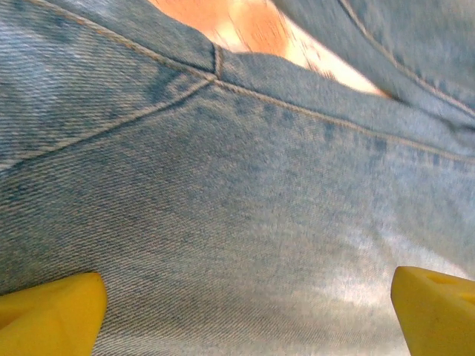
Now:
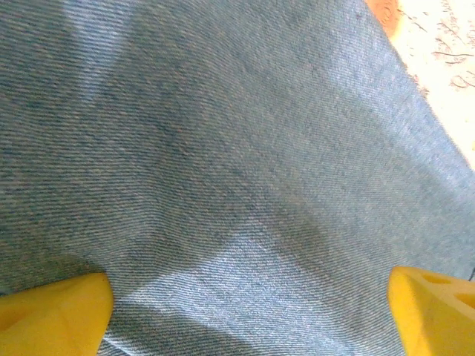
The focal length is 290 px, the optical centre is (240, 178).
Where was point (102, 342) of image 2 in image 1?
moved
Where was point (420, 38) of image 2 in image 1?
out of view
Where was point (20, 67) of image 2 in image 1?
out of view
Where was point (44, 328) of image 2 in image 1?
on the gripper
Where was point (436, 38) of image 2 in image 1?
out of view
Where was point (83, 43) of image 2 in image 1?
out of view
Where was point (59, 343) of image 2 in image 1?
on the gripper
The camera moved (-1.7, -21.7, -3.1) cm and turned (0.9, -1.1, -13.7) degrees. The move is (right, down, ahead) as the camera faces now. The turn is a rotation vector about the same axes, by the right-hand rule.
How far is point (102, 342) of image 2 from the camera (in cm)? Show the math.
In image 1: it moved, so can't triangulate
Depth by eye ≈ 9.5 cm
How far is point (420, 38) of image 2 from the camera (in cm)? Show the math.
In image 1: out of view, so can't triangulate
Depth by eye ≈ 17.8 cm
